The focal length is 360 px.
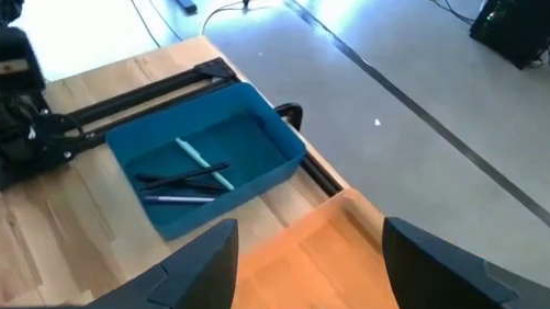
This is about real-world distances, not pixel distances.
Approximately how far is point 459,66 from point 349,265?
2297mm

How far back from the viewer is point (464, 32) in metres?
2.641

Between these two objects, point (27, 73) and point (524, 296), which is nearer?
point (524, 296)

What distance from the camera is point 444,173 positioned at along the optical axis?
177.4 cm

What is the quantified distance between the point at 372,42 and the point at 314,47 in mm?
430

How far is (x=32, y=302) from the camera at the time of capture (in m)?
0.441

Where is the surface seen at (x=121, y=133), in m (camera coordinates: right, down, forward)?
(-0.234, -0.032, 0.548)

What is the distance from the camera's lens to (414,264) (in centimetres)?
8.4

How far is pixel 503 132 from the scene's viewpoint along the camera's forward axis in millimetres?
2024

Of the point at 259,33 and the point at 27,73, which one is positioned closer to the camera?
the point at 27,73

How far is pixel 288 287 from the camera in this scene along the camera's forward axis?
48.7 centimetres

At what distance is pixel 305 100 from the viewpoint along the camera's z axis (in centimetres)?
200.3

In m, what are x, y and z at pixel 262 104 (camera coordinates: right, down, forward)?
(-0.020, -0.085, 0.619)

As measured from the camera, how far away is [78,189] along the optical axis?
547mm

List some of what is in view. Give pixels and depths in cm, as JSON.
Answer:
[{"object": "silver-grey pen", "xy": [197, 156], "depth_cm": 59.8}, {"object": "orange bin", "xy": [329, 270], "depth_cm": 50.8}]

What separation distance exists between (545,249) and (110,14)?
8.323ft

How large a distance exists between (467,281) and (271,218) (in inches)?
19.47

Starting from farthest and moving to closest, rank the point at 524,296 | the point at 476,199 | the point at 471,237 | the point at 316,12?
the point at 316,12
the point at 476,199
the point at 471,237
the point at 524,296
